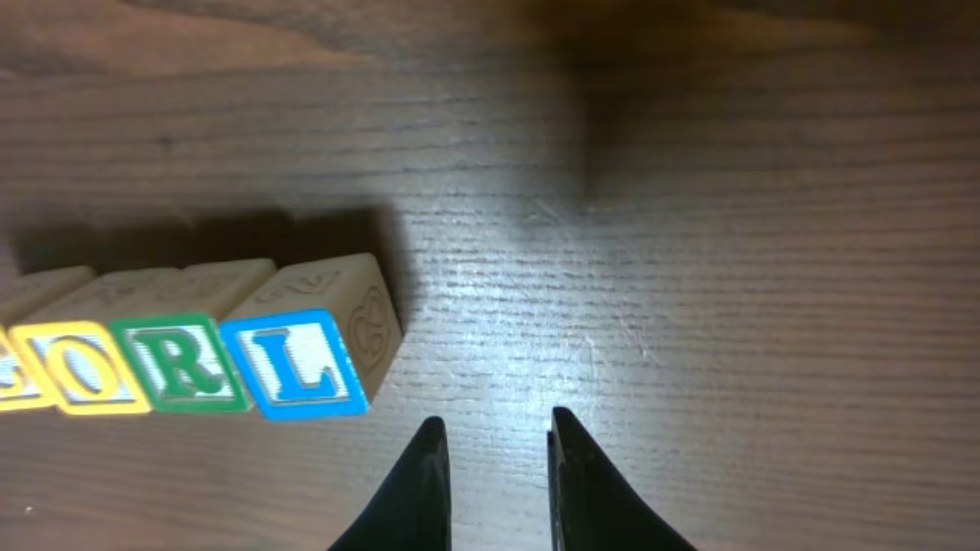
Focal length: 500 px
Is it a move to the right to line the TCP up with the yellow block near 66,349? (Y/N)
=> N
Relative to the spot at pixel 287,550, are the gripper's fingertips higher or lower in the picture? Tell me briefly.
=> The gripper's fingertips are higher in the picture.
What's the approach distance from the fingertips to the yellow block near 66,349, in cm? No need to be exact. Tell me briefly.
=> Looks like 3 centimeters.
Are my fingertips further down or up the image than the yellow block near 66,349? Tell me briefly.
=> In the image, the fingertips appear further down.
